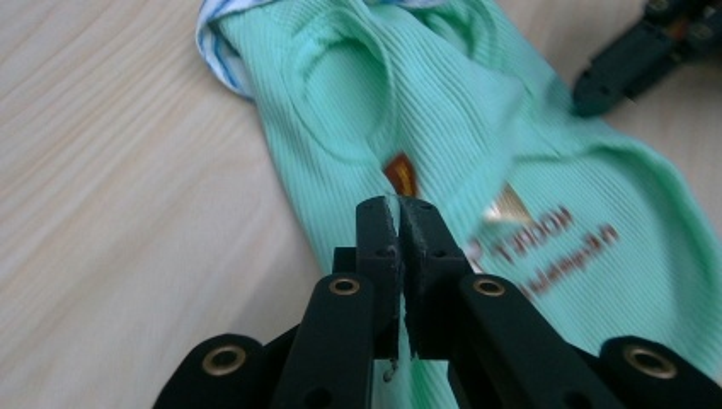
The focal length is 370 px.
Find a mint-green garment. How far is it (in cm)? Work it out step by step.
Location: (382, 80)
Edge pixels: (252, 89), (706, 227)
Span in pixels = √((706 - 252)² + (227 - 89)²) = 475 px
Real span ≈ 21.2 cm
Depth = focal length × real span / span in pixels = 370 × 21.2 / 475 = 16.5 cm
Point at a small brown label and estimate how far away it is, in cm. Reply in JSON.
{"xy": [399, 172], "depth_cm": 14.2}
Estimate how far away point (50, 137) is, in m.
0.154
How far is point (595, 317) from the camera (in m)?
0.150
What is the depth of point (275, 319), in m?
0.135
